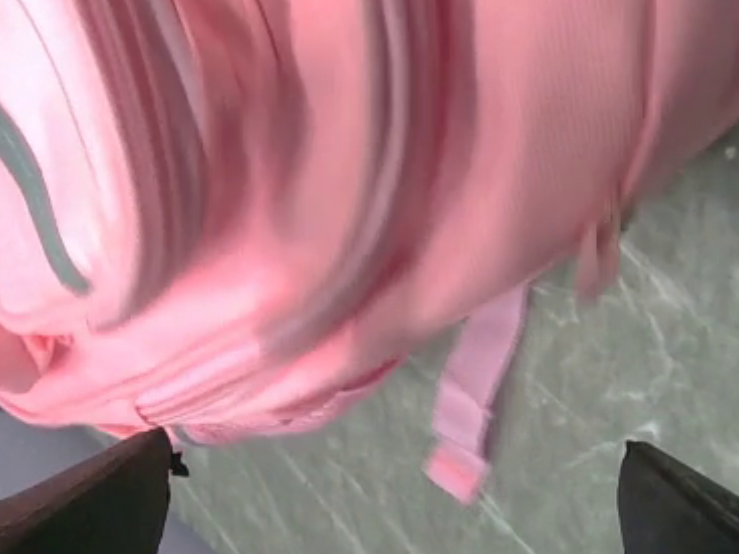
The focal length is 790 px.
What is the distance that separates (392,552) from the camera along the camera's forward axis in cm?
38.7

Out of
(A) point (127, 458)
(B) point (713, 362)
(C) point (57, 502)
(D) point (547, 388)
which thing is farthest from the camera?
(D) point (547, 388)

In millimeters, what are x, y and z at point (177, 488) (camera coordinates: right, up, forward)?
(-137, -152, 559)

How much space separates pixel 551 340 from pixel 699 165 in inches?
3.27

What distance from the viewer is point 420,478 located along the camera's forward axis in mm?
353

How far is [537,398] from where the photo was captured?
11.37 inches

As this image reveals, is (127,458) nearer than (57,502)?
No

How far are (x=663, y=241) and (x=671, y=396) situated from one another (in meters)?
0.051

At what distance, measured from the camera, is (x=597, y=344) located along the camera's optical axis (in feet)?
0.864

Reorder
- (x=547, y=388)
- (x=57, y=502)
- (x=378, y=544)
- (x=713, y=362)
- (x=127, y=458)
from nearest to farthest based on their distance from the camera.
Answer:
(x=57, y=502), (x=127, y=458), (x=713, y=362), (x=547, y=388), (x=378, y=544)

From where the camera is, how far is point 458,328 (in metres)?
0.310

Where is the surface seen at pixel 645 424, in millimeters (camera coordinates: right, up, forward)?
(94, -50, 257)

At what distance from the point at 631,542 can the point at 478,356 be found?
173mm

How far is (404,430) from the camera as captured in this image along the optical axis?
352mm

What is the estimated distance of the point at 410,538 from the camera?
373mm

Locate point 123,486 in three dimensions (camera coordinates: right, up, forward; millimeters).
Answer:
(-39, -33, 124)

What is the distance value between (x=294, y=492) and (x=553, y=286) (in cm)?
23.4

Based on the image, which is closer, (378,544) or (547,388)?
(547,388)

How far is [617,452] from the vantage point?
269mm

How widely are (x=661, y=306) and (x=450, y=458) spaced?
0.420 feet

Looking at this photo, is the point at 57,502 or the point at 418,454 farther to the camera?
the point at 418,454

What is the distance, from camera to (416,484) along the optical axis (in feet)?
1.170

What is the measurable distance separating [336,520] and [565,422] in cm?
17.9
